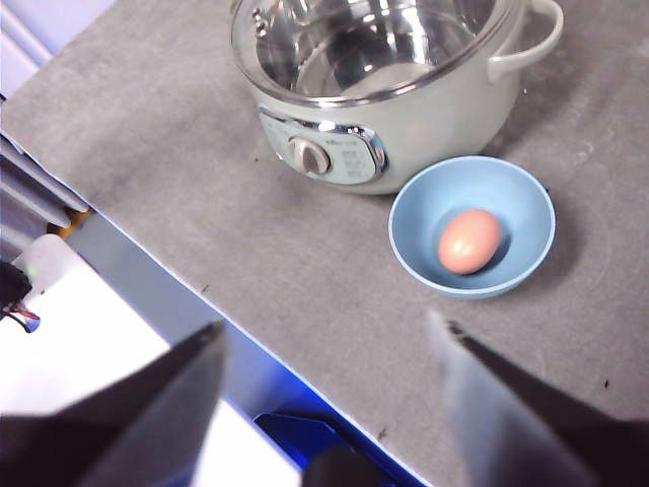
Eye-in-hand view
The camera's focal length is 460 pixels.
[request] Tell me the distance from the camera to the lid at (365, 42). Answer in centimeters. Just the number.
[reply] 49.8
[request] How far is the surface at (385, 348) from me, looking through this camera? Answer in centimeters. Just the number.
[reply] 37.6
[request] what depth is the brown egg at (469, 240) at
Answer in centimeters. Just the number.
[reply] 35.7
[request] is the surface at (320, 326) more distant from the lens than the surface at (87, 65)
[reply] No
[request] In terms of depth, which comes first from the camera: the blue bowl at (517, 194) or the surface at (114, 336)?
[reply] blue bowl at (517, 194)
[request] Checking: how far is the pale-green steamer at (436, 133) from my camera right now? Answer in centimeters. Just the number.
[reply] 36.1
